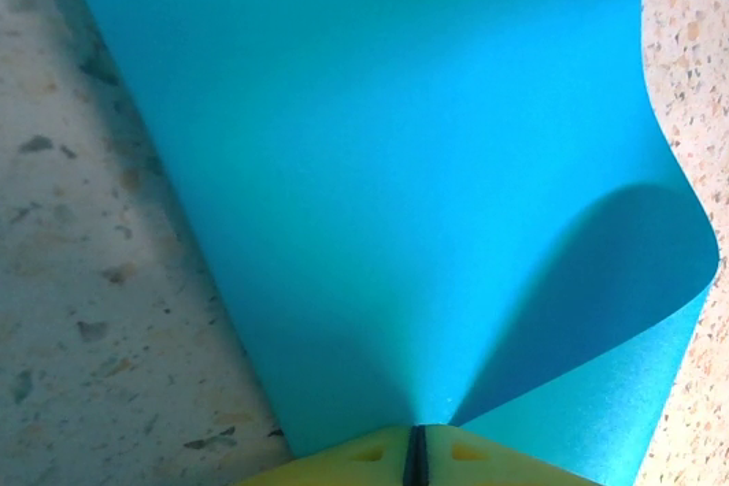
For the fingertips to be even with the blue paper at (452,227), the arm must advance 0.5in.
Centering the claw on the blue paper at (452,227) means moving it 0.2in to the right and 1.4in up.
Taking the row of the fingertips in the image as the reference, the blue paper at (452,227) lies above it.
